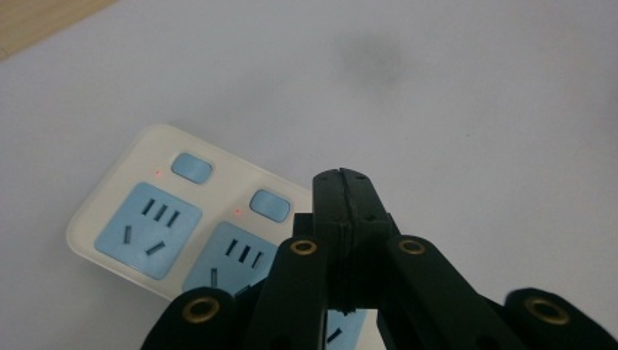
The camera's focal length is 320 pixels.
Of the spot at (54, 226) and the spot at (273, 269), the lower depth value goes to the spot at (273, 269).
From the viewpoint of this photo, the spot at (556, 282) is 7.2 in away.
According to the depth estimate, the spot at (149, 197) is 5.6 in from the camera.
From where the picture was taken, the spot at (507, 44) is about 10.1 in away.
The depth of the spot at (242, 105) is 7.9 in.
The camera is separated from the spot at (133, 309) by 5.9 in.
